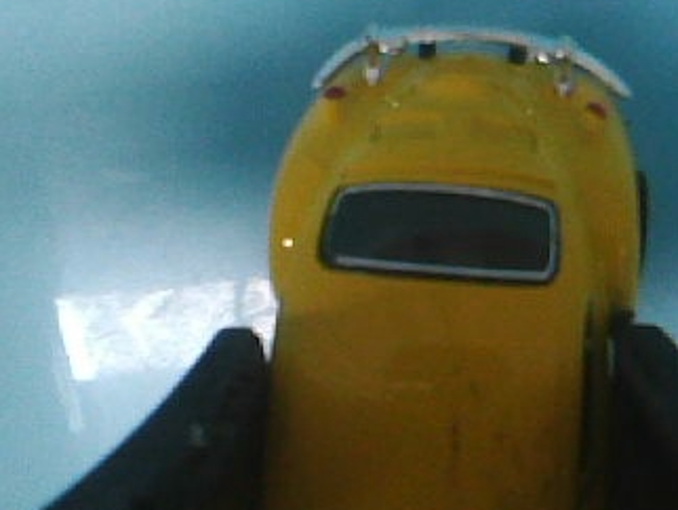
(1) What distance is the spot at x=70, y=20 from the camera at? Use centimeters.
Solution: About 16.8 centimeters from the camera.
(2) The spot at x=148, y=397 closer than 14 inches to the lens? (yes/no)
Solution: Yes.
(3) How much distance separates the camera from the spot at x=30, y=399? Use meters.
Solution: That's 0.183 meters.
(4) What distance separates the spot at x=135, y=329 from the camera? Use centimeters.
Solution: That's 17.9 centimeters.
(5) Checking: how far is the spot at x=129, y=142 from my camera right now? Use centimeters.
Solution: 17.2 centimeters from the camera.
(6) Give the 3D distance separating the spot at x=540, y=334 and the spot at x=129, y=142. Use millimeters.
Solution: Looks like 92 millimeters.
